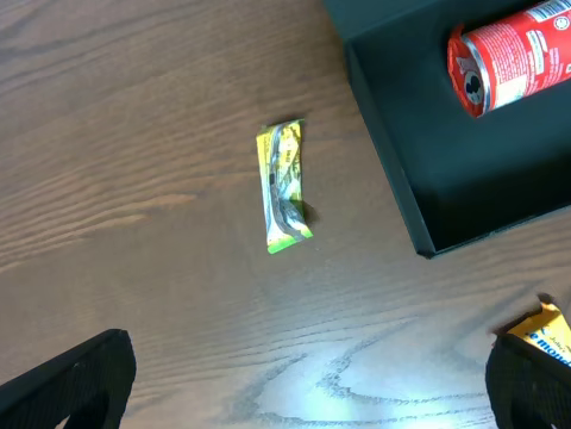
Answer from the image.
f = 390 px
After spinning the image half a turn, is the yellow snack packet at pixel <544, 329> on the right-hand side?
no

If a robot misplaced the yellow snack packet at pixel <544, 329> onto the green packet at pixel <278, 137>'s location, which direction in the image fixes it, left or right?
right

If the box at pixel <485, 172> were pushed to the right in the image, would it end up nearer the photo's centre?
no

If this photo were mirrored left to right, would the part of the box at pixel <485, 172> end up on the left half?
yes

